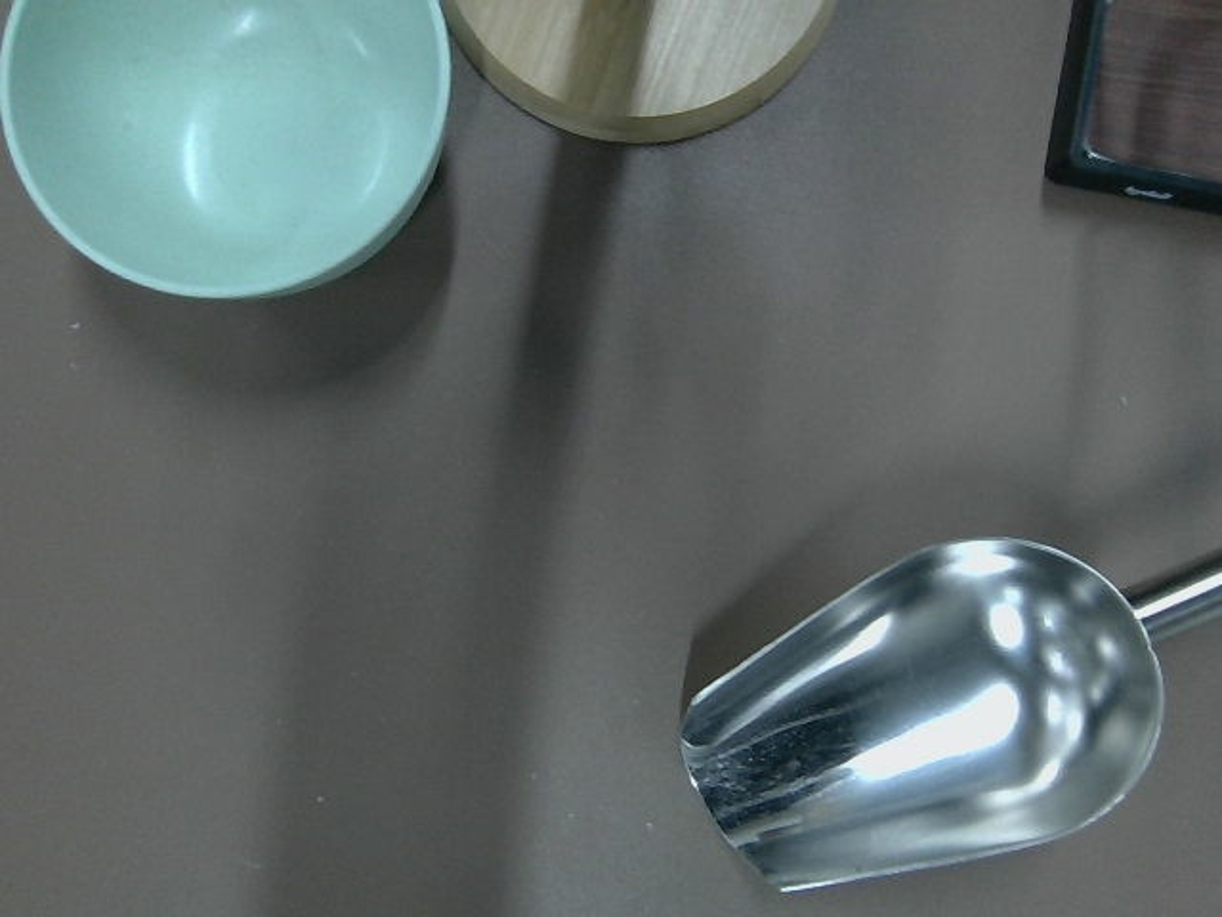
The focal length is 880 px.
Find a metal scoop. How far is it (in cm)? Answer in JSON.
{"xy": [965, 707], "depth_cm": 28.6}
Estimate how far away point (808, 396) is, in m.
0.312
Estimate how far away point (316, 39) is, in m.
0.312
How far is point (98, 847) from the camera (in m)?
0.306
